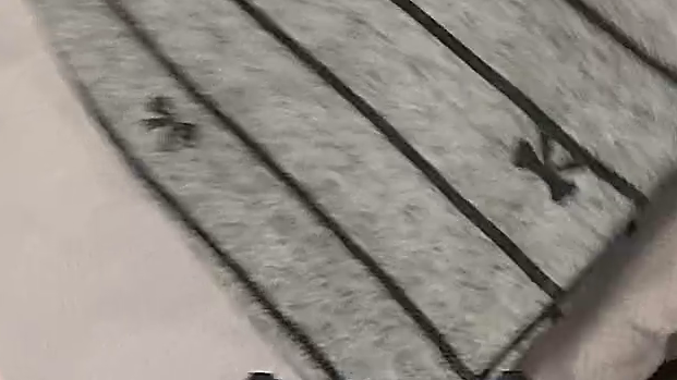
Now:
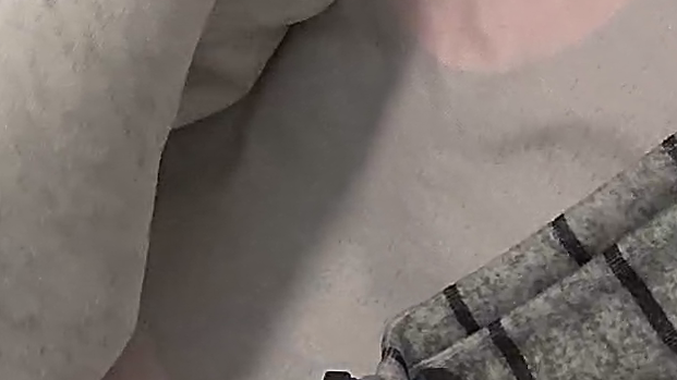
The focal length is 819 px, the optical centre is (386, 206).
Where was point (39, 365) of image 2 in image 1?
out of view
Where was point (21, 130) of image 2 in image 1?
out of view
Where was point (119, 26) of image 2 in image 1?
out of view
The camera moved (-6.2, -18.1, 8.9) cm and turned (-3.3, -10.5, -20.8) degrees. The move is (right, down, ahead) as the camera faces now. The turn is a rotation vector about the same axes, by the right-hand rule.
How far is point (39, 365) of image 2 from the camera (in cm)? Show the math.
In image 1: out of view, so can't triangulate
Depth by eye ≈ 15.5 cm
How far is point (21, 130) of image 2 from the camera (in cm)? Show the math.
In image 1: out of view, so can't triangulate
Depth by eye ≈ 13.5 cm
